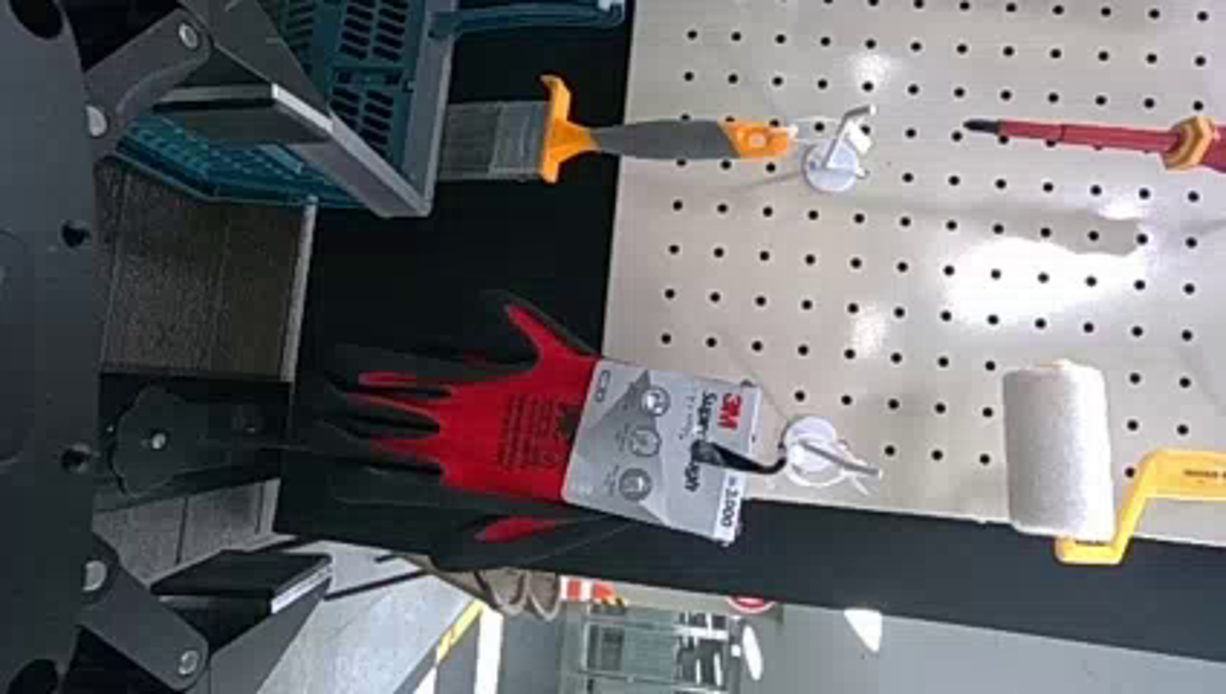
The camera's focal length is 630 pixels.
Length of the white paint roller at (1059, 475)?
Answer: around 7.8 centimetres
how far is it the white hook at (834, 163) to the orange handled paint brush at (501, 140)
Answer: About 20.9 centimetres, straight-line.
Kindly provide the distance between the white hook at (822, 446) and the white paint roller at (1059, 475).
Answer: It's about 12.9 centimetres.
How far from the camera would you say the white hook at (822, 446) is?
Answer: 38.9 centimetres or so.
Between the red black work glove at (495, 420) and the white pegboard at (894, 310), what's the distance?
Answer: Estimated: 25.5 centimetres.
